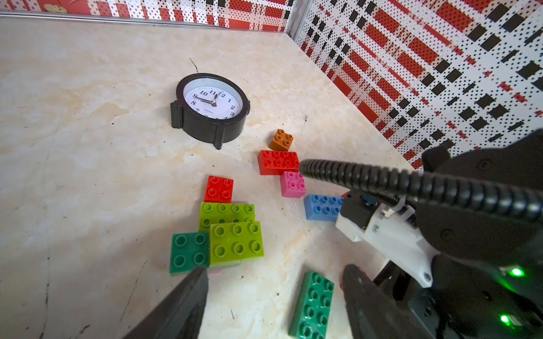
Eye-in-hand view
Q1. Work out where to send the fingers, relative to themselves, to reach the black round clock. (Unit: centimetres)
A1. left 9.7 / up 3.2 / forward 23.4

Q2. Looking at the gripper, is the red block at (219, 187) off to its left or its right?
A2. left

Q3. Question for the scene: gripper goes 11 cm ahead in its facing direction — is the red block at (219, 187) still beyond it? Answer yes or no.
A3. Yes.

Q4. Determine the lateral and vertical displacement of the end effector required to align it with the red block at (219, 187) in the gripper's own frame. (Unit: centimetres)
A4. left 6.8 / down 4.1

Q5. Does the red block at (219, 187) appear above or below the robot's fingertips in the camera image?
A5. Above.

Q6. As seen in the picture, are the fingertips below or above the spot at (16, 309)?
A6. Above.

